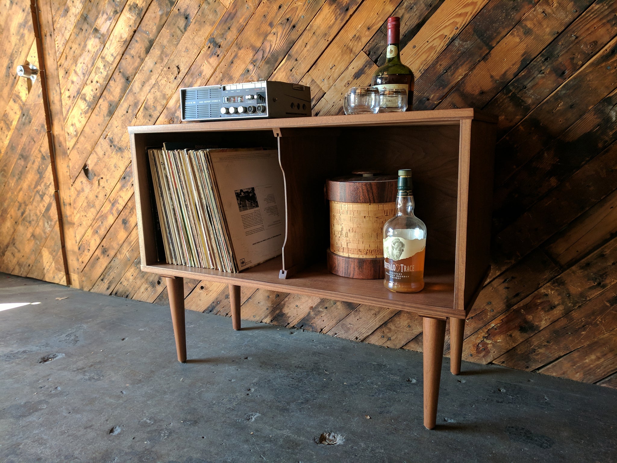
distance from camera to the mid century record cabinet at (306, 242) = 160 cm
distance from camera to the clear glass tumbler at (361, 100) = 142 cm
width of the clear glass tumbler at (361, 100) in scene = 9 cm
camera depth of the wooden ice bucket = 147 cm
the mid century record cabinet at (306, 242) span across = 93 cm
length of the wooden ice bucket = 26 cm
